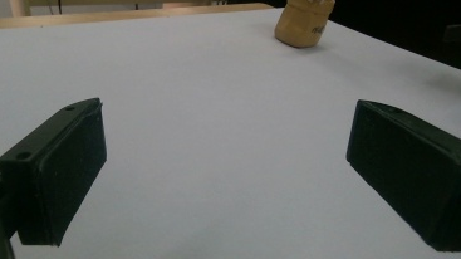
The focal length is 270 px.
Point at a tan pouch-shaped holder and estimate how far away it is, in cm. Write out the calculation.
Location: (300, 24)
Endpoints: (284, 10), (324, 27)
Span in pixels = sqrt((324 - 284)**2 + (27 - 10)**2) = 43 px
Real span ~ 7.3 cm
Depth = focal length * real span / span in pixels = 270 * 7.3 / 43 = 45.8 cm
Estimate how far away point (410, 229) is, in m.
0.192
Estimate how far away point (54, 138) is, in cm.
6.9
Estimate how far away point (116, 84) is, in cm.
27.5
